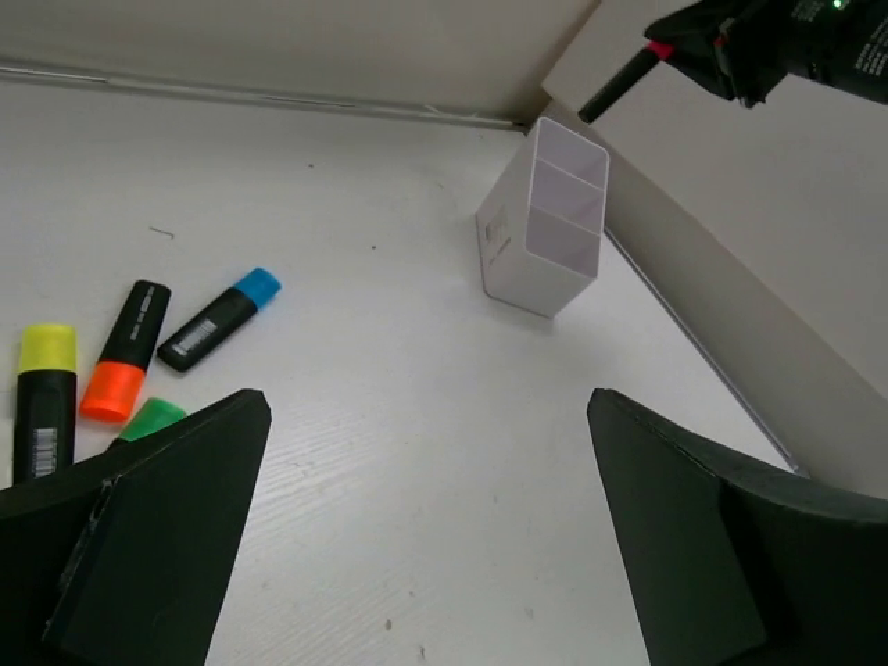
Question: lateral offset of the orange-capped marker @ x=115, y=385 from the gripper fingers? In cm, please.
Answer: About 18.7 centimetres left, I think.

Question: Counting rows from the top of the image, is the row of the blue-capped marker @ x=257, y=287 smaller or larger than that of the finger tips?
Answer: The row number is smaller for the blue-capped marker @ x=257, y=287.

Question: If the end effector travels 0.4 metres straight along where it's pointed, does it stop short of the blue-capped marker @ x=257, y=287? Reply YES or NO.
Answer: NO

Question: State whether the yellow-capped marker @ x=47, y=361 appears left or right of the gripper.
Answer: That's left.

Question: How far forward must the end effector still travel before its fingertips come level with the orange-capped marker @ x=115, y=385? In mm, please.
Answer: Looks like 97 millimetres.

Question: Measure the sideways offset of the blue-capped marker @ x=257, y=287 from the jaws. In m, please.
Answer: 0.135 metres left.

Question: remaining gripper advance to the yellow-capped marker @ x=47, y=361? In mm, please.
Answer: The yellow-capped marker @ x=47, y=361: 101 millimetres.

